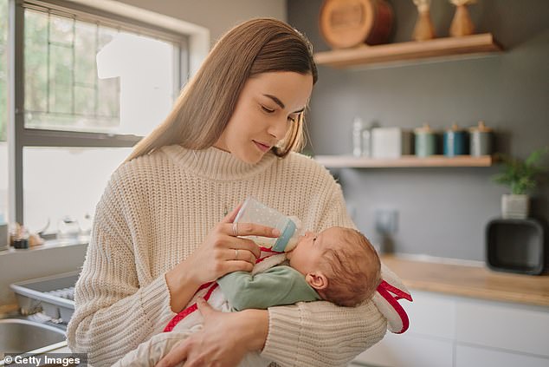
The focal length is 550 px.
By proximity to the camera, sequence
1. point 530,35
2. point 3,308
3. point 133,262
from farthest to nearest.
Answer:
point 530,35 → point 3,308 → point 133,262

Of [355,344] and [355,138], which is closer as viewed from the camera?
[355,344]

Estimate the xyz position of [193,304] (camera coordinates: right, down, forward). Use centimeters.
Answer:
(-18, 28, 125)

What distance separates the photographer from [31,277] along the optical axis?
7.55 feet

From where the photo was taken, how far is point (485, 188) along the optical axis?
3.05m

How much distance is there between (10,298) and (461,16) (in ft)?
8.26

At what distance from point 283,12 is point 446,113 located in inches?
51.3

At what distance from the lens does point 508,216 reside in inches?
114

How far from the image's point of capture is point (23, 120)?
7.97 ft

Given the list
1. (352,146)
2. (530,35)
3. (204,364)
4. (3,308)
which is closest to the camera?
(204,364)

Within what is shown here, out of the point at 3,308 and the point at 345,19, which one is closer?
the point at 3,308

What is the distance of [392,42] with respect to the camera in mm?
3285

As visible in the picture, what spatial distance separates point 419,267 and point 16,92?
2.16 metres

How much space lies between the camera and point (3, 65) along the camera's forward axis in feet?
7.76

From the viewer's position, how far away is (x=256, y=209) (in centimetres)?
127

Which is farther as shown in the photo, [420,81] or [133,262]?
[420,81]

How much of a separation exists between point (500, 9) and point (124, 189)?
2.47m

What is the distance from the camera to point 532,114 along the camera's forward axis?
291 cm

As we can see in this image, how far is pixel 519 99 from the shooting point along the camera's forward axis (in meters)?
2.94

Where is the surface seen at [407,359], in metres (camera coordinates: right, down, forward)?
(0.64, 0.85, 2.65)

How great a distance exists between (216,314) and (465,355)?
1.74 metres

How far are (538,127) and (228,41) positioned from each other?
216cm

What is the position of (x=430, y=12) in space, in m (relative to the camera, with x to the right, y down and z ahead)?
(0.90, -0.98, 3.17)
